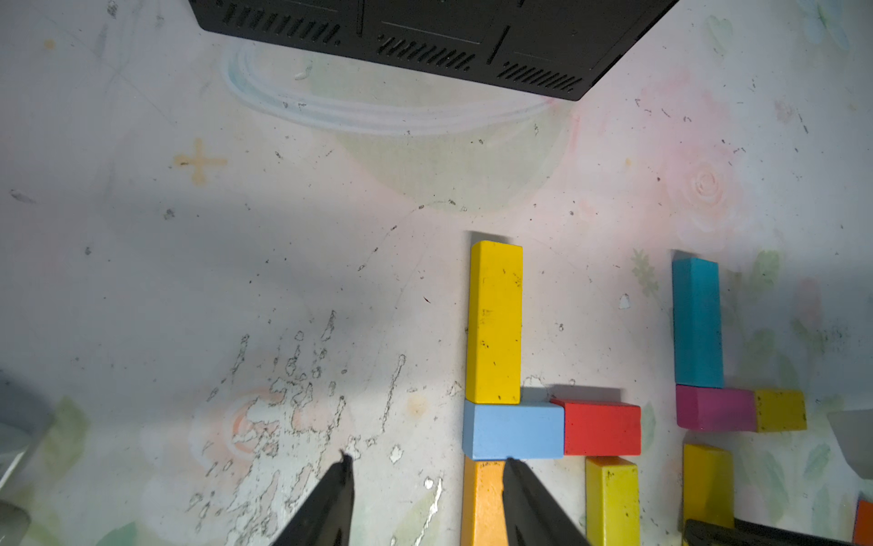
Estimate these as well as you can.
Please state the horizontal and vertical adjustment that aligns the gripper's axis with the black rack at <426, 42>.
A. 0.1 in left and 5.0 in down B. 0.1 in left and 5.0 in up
B
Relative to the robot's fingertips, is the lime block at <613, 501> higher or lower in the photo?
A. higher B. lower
B
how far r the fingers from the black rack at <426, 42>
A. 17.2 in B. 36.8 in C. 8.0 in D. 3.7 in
C
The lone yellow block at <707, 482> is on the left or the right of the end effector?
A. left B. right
B
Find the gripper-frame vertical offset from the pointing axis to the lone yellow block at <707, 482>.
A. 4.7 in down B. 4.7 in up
A
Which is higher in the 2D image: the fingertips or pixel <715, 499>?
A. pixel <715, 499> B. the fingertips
B
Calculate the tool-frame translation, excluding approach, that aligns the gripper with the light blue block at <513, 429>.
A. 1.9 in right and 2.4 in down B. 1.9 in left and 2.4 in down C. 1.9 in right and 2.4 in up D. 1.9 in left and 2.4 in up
A
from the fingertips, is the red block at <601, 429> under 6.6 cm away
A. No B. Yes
A
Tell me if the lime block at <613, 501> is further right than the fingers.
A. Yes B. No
A
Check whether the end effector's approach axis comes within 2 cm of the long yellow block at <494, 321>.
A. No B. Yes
A
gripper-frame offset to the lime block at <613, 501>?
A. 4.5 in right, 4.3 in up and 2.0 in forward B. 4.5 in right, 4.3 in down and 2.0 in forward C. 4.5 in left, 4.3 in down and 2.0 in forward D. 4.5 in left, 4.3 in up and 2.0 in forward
B
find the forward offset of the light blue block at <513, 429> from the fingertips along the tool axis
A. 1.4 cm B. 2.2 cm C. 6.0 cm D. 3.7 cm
C
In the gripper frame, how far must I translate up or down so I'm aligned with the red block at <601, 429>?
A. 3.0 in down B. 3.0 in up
A
